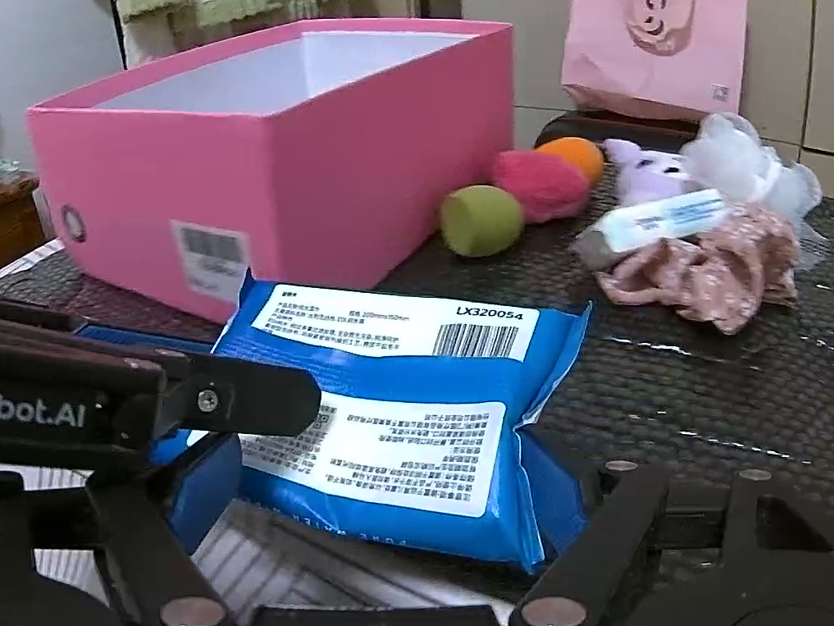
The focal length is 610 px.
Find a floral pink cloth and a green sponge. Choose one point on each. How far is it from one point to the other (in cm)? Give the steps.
Floral pink cloth: at (719, 281), depth ≈ 25.1 cm
Green sponge: at (483, 221), depth ≈ 32.2 cm
Gap across the image ≈ 10.7 cm
Depth gap = 32.2 - 25.1 = 7.1 cm
Distance = sqrt(gap across the image^2 + depth gap^2) = sqrt(10.7^2 + 7.1^2) = 12.8 cm
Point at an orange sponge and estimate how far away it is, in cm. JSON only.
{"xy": [578, 151], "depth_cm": 38.7}
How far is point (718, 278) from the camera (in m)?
0.252
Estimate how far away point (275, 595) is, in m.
0.170
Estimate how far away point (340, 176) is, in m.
0.272
